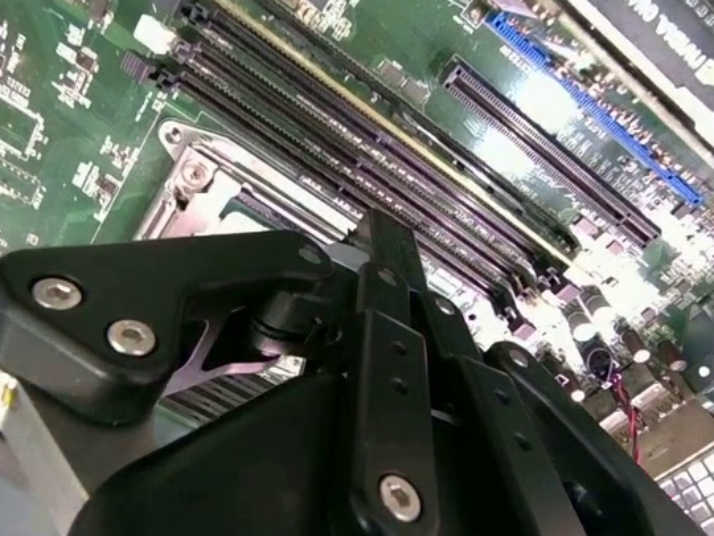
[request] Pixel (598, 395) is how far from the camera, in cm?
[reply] 22.1 cm
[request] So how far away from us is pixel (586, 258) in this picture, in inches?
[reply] 6.7 in
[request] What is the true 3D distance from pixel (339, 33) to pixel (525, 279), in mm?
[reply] 103 mm
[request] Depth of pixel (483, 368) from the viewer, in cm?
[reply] 10.2 cm
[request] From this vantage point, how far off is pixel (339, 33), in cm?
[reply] 15.4 cm
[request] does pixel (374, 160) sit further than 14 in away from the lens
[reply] Nope
